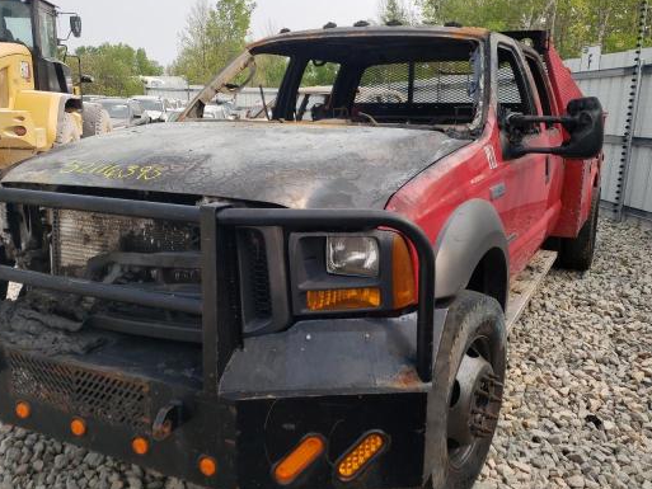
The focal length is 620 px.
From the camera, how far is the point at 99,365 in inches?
77.7

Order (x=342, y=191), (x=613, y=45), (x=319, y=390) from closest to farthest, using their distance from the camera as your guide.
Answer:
(x=319, y=390) < (x=342, y=191) < (x=613, y=45)

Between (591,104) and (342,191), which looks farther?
(591,104)

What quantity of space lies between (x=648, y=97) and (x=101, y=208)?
316 inches

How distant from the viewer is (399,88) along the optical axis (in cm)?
427

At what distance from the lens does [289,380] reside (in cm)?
177

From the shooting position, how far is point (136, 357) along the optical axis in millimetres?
2040

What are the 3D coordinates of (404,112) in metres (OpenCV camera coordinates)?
(0.54, -0.91, 4.26)

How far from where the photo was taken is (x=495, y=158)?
291 centimetres

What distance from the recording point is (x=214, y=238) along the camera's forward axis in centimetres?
174

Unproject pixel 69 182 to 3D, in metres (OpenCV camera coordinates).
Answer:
(-0.93, -0.23, 2.24)

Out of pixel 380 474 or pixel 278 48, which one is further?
pixel 278 48

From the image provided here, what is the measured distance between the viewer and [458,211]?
7.70 feet

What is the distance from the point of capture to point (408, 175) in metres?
2.22

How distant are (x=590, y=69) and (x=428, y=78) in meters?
6.32

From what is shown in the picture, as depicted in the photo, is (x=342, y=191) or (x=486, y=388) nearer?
(x=342, y=191)

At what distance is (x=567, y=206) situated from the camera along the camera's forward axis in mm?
4771

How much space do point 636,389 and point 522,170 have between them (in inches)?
57.6

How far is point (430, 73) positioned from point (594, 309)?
2.37 m

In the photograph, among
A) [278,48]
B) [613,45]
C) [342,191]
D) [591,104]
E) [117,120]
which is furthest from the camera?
[613,45]

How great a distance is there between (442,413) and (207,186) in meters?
1.05

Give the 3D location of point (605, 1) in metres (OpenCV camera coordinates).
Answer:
(11.28, -9.79, 24.96)

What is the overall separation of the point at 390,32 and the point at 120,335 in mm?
2178
